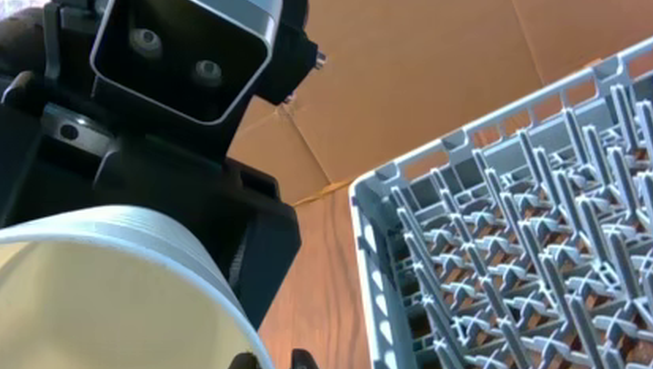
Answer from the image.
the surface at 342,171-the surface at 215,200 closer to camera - The surface at 215,200
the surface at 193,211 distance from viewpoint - 16.5 centimeters
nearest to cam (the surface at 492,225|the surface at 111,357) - The surface at 111,357
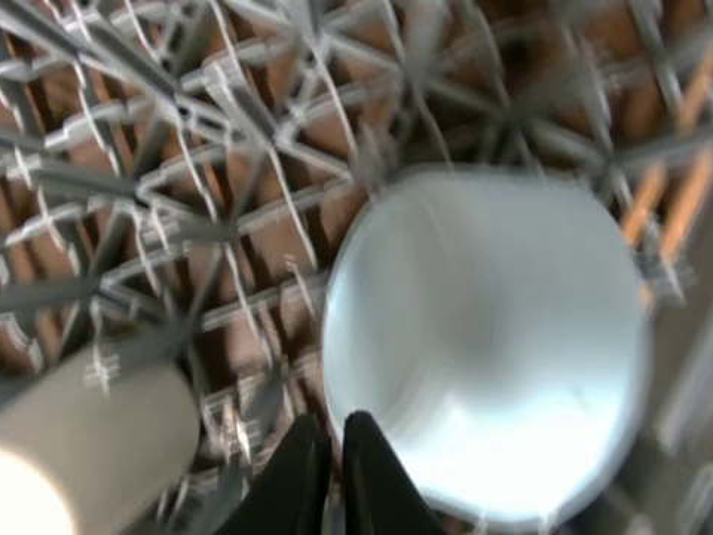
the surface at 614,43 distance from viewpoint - 23.4 centimeters
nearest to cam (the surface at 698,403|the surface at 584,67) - The surface at 698,403
